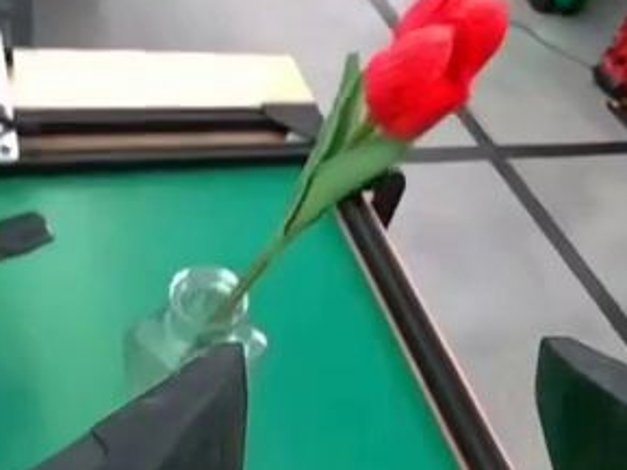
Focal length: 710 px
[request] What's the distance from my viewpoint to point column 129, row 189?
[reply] Approximately 61.9cm.
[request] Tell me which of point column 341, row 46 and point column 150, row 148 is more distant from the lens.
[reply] Point column 341, row 46.
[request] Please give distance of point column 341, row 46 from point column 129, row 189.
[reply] Approximately 202.2cm.
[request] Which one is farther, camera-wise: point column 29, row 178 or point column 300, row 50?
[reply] Point column 300, row 50.
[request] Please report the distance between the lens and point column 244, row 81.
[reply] Approximately 76.2cm.
